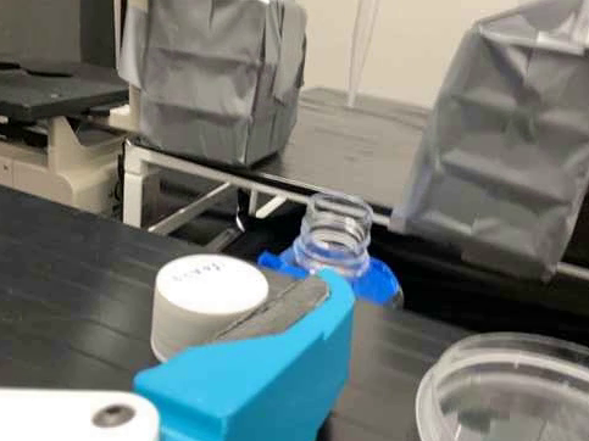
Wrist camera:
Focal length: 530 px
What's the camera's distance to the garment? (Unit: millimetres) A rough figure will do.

Garment not visible

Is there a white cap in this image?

Yes

